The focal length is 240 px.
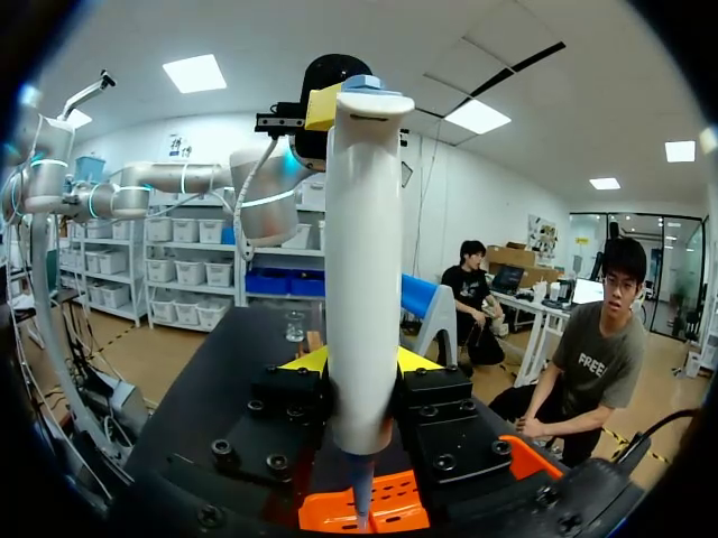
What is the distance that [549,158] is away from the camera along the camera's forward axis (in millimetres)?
2522

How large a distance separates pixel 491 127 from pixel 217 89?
316.3 cm

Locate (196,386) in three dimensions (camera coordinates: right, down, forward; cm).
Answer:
(-37.4, 27.7, 37.9)

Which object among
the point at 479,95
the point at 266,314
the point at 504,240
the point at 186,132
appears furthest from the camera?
the point at 504,240

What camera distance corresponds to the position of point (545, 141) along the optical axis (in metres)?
2.10

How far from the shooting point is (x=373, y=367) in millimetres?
78

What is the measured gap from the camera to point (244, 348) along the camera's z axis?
60.9 centimetres

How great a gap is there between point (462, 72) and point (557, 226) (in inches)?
171.15

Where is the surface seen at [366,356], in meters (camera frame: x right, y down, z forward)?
(0.001, 0.032, 0.077)

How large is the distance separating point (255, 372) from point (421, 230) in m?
2.82

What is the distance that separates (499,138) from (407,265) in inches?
85.37

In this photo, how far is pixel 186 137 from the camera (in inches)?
81.51

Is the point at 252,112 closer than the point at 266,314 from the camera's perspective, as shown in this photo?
No

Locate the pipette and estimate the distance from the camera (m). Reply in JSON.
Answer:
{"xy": [361, 270], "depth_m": 0.073}

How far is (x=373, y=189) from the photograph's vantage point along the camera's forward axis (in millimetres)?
69

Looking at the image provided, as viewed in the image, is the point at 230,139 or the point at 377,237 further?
the point at 230,139

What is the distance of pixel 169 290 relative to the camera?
2.12m

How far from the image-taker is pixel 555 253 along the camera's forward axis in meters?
3.97
